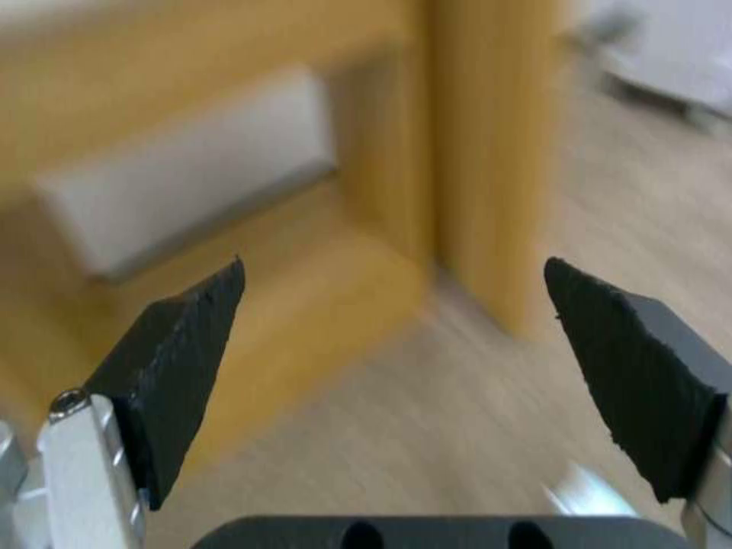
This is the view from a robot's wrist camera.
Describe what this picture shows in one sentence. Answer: A robot gripper with its fingers spread apart is seen in front of a blurry piece of wooden furniture with an open compartment, standing on a light brown floor.
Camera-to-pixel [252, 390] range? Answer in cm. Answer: The depth is 61.5 cm.
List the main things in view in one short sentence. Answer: In view are two gripper fingers, a piece of wooden furniture, the floor, a shiny pale item near the bottom and a white object in the top right corner.
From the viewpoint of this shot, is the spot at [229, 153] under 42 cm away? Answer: No.
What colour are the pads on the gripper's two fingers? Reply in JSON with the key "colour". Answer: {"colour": "black"}
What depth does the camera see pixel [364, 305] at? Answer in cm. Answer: It's roughly 67.6 cm from the lens.
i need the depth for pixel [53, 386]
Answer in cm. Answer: Estimated at 51.1 cm.
